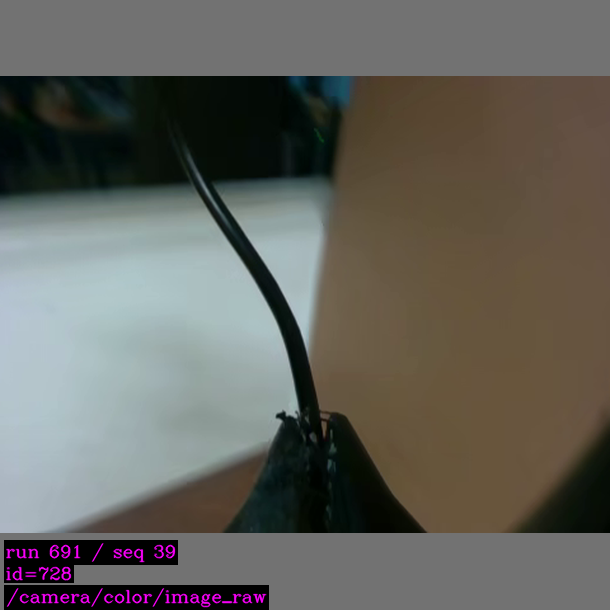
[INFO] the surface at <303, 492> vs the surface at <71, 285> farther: the surface at <71, 285>
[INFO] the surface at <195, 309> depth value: 16.3 in
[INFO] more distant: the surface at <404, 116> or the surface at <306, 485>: the surface at <404, 116>
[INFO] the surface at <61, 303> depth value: 13.3 in
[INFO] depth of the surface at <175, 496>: 21.2 in
